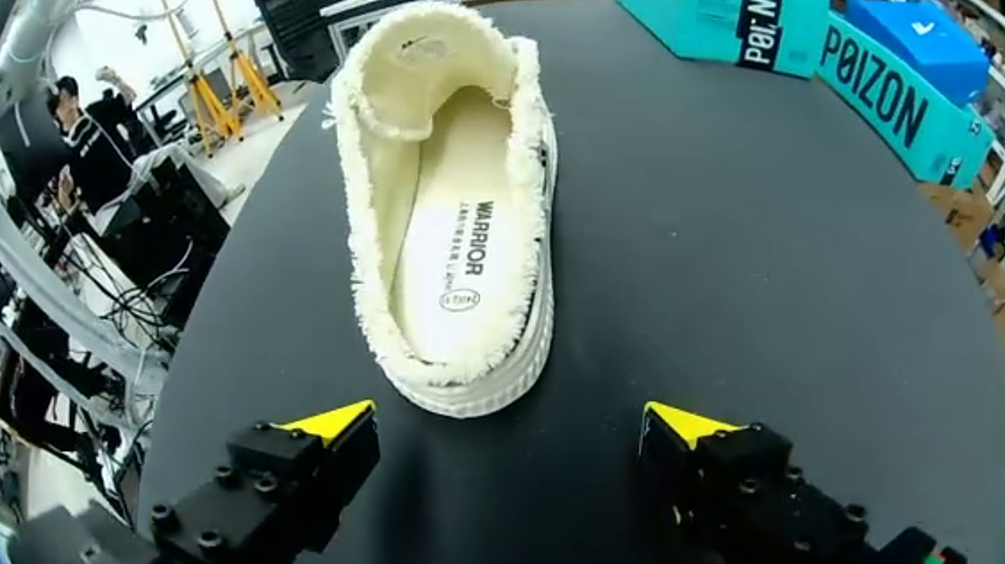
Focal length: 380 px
If the robot picked up the teal box at (716, 4), would it need to carry it left or right to reach the insole at (454, 286)? -> Left
To reach the white fleece-lined shoe at (447, 134), does the teal box at (716, 4) need to go left or right, judging by the image? -> Left
The white fleece-lined shoe at (447, 134) doesn't move. Which direction in the frame, up or down, does the insole at (454, 286) have to travel to reach it? -> Up
For moving the white fleece-lined shoe at (447, 134) to the teal box at (716, 4), state the direction in the image: up or down. -> Up
The gripper's maximum opening is 10 cm. Is the white fleece-lined shoe at (447, 134) narrow enough to go between the fingers? Reply YES or NO. -> YES
is the teal box at (716, 4) farther from the camera than the insole at (454, 286) or closer? one word please -> Farther
